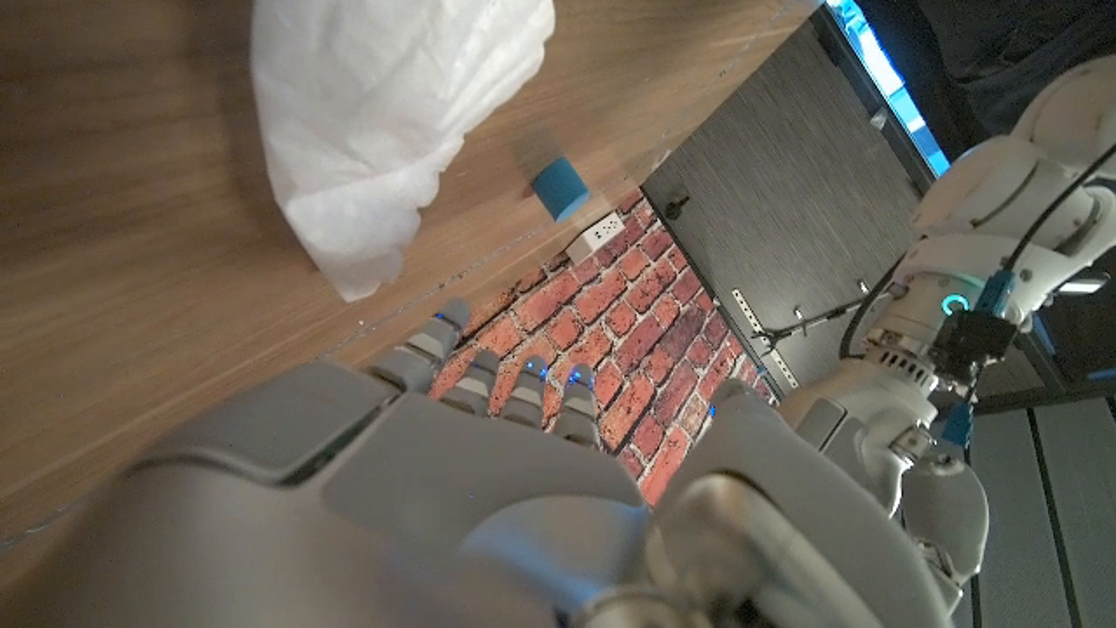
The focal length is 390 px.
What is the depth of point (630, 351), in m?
0.870
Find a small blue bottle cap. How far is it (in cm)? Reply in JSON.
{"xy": [560, 185], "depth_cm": 32.9}
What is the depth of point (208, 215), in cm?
13.0
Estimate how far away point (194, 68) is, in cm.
9.3
